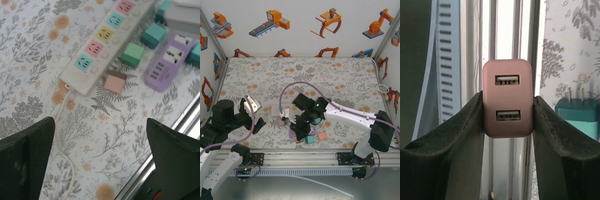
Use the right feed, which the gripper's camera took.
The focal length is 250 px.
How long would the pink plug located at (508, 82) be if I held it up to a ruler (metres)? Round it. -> It's about 0.04 m long.
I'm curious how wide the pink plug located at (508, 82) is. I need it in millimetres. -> Something like 25 mm.
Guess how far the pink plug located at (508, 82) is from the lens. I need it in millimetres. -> I'd say 128 mm.
